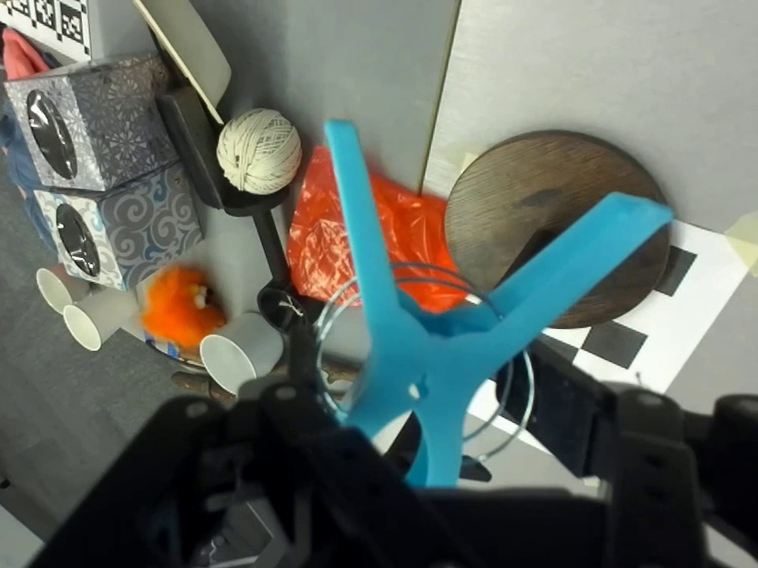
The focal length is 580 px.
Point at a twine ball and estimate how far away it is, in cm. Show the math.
Location: (260, 140)
Edge pixels: (241, 115), (278, 189)
Apparent span = √((278 − 241)² + (189 − 115)²) = 83 px
Physical span ≈ 7.7 cm
Distance from the camera = focal length × physical span / apparent span = 580 × 7.7 / 83 = 53.8 cm
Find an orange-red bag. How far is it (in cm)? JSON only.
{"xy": [410, 211], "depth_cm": 54.0}
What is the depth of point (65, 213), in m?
0.650
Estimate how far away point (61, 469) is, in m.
4.311
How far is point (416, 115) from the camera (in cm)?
50.2
